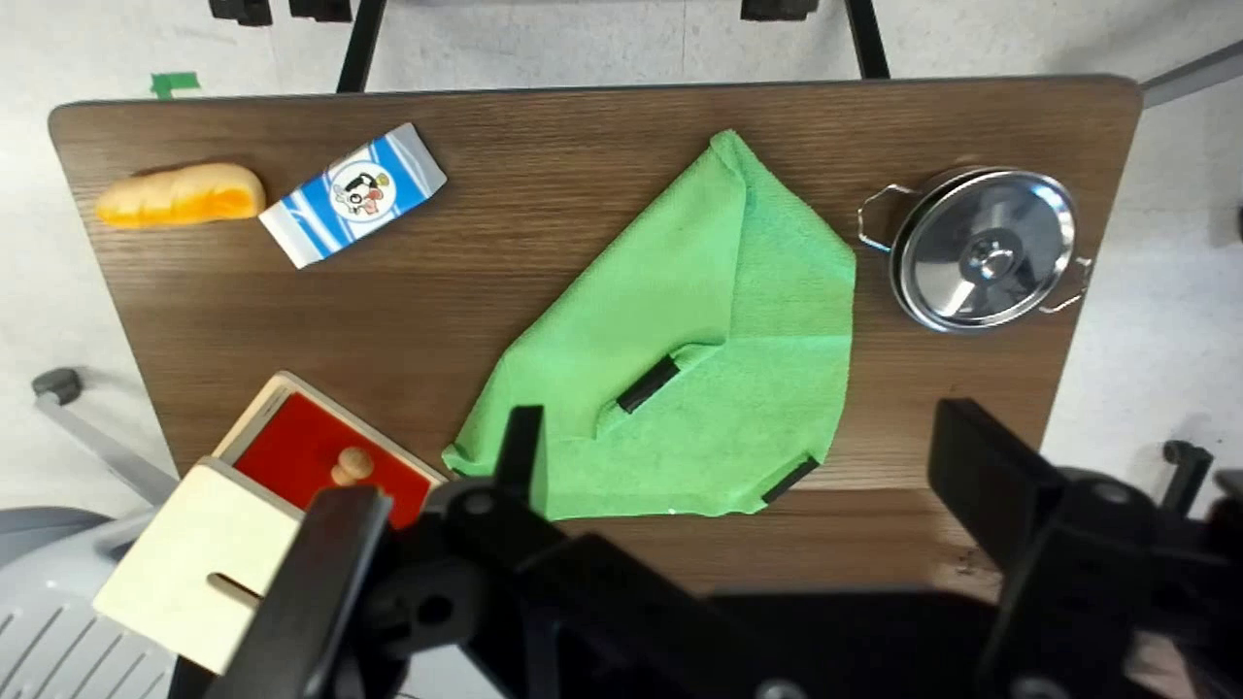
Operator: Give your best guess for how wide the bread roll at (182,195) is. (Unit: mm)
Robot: ~33 millimetres.
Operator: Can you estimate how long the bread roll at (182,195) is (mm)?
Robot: ~100 millimetres.
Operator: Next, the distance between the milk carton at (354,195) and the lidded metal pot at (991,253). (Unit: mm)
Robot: ~361 millimetres.
